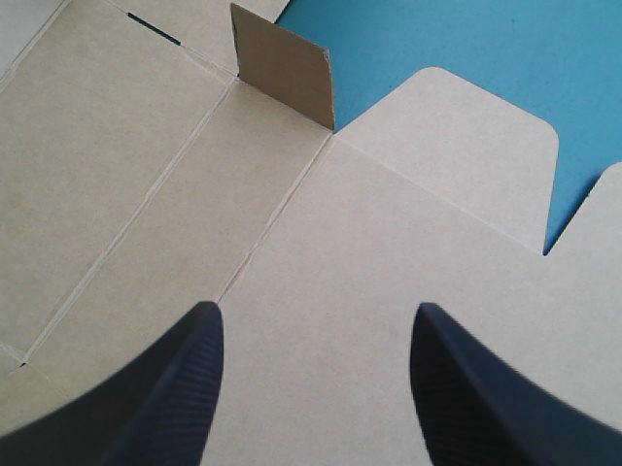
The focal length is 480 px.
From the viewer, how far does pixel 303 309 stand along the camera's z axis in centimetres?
36.0

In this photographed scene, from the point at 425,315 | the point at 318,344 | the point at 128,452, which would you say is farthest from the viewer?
the point at 318,344

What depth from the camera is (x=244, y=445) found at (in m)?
0.340

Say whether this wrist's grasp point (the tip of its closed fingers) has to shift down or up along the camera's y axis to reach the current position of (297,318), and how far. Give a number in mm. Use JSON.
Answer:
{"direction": "down", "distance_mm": 49}

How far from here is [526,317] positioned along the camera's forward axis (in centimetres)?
35.0

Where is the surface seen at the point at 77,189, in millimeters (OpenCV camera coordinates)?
(-190, -17, 395)

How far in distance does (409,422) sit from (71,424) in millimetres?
311

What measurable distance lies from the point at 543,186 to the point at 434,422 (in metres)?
0.316

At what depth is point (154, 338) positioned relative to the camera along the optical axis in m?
0.362

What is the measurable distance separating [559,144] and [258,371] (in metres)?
0.289

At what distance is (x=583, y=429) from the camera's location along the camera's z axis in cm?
6.9

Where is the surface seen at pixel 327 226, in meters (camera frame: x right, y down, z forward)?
(0.013, 0.013, 0.375)

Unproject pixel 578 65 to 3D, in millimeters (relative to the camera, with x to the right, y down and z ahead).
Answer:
(218, -118, 393)

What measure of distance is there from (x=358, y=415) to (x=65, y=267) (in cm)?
24.9

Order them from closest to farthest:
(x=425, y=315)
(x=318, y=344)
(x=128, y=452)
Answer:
1. (x=128, y=452)
2. (x=425, y=315)
3. (x=318, y=344)

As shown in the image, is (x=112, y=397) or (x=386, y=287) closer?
(x=112, y=397)

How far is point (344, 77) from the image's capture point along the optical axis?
1.332 ft

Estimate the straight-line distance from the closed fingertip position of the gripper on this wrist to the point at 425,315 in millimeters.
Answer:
29

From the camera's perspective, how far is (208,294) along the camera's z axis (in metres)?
0.367

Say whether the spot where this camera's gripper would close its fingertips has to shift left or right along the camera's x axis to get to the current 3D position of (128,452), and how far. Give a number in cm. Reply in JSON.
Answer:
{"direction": "left", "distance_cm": 2.5}

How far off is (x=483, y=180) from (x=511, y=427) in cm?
32.9

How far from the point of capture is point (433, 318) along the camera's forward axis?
108mm

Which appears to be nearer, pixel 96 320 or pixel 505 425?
pixel 505 425

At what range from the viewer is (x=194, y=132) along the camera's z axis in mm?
402

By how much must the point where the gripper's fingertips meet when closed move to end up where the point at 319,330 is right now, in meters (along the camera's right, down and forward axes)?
(0.005, 0.057, 0.233)

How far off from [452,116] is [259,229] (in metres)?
0.181
